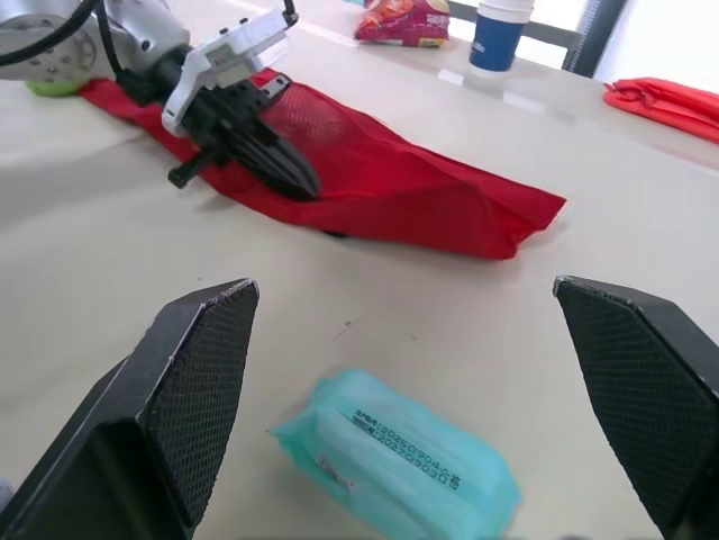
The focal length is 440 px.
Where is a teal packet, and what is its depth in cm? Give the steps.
Position in the image: (412, 475)
Endpoints: (365, 520), (430, 411)
Apparent size = sqrt((430 - 365)**2 + (520 - 411)**2) = 127 px
Real size ~ 4.9 cm
Depth = focal length * real size / apparent size = 440 * 4.9 / 127 = 17.0 cm
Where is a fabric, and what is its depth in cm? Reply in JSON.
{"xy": [688, 109], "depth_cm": 53.0}
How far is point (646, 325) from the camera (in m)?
0.071
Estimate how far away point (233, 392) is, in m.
0.084
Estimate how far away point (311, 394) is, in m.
0.211
